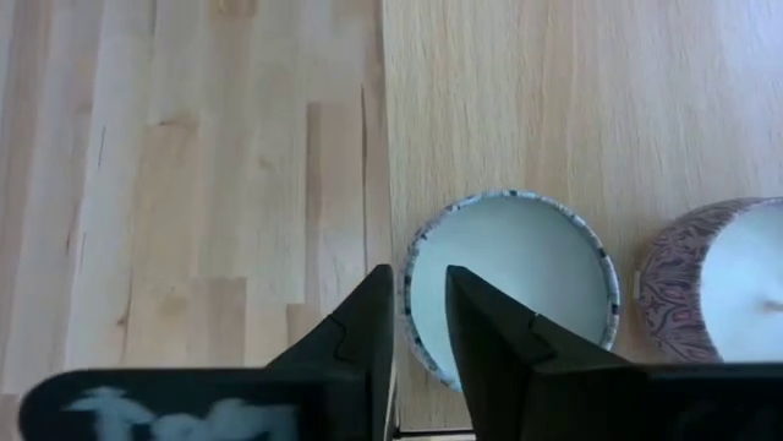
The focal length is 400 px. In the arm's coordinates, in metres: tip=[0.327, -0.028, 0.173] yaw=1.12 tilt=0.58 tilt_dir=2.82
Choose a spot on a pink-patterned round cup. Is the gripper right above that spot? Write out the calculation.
Pink-patterned round cup: at (686, 319)
Where the gripper would land: (427, 289)
Error right in the picture: about 0.072 m
Error up in the picture: about -0.009 m
Picture right, in the arm's axes = (cos(yaw), sin(yaw)) = (cos(1.12), sin(1.12)) = (0.436, 0.900)
Picture up, in the arm's axes = (-sin(yaw), cos(yaw)) = (-0.900, 0.436)
Move = error right * picture right + error up * picture up = 0.072 * (0.436, 0.900) + (-0.009) * (-0.900, 0.436) = (0.039, 0.061) m
New position = tip + move = (0.327, -0.028) + (0.039, 0.061) = (0.366, 0.033) m
Distance to move = sqrt(0.039^2 + 0.061^2) = 0.072 m
Lined up (within 0.02 m)? 0.072 >= 0.02, so no
